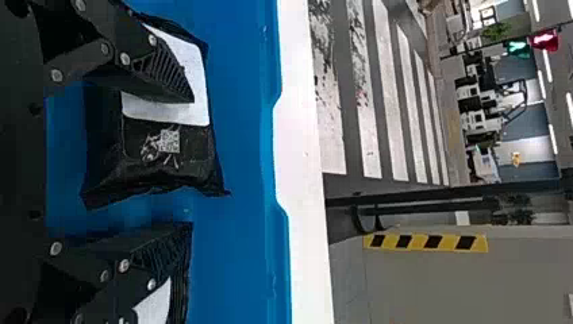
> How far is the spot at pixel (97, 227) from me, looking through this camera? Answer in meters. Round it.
It's about 0.18 m away.
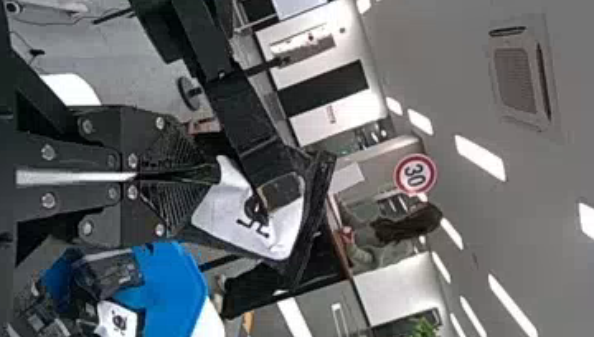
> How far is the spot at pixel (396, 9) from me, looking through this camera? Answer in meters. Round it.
It's about 5.20 m away.
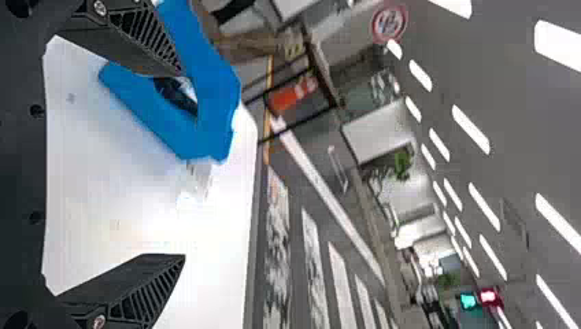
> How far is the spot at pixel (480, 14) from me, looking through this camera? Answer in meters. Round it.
It's about 3.41 m away.
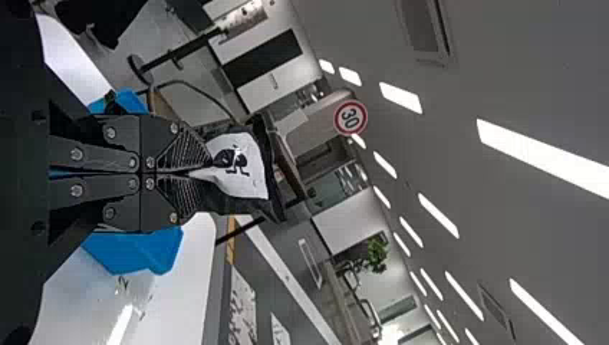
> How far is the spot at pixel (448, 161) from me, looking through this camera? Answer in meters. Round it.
It's about 4.16 m away.
